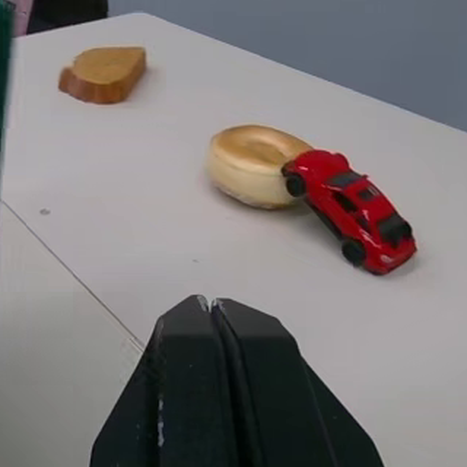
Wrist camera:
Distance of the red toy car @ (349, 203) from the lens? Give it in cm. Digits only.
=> 34.1
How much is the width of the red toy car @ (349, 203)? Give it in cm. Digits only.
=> 3.5
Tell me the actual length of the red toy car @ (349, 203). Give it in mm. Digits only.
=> 90
